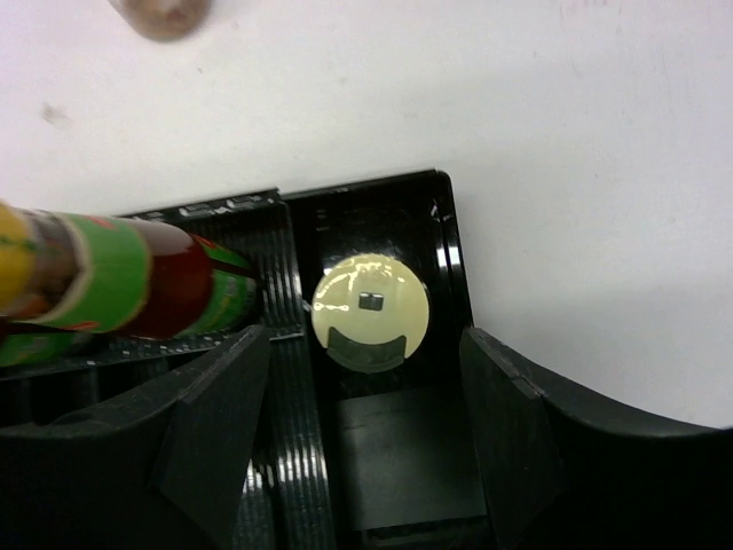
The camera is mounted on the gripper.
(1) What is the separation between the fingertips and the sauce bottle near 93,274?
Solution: 86 mm
